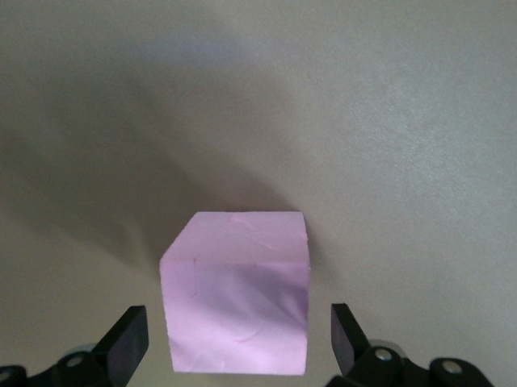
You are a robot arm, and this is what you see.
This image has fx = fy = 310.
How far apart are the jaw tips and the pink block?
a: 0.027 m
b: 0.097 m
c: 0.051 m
c
